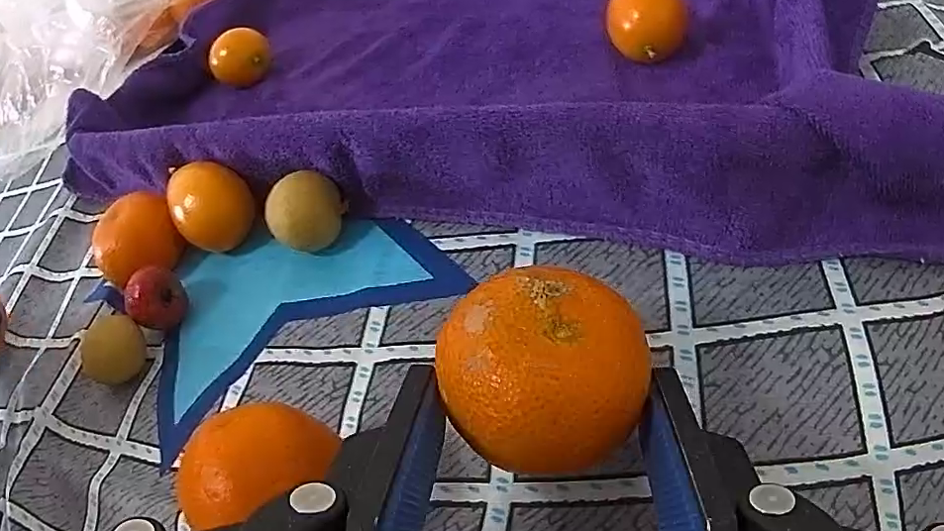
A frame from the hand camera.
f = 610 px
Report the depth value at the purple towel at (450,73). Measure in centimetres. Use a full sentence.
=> The z-distance from the camera to the purple towel at (450,73) is 25.1 centimetres.
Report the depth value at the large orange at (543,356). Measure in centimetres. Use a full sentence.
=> The z-distance from the camera to the large orange at (543,356) is 9.9 centimetres.
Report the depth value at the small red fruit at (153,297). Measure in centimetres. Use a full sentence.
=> The z-distance from the camera to the small red fruit at (153,297) is 17.6 centimetres.
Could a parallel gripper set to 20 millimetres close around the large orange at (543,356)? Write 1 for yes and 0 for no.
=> 0
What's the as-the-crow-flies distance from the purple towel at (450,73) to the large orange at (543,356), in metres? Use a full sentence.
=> Measured in 3D, the distance from the purple towel at (450,73) to the large orange at (543,356) is 0.179 metres.
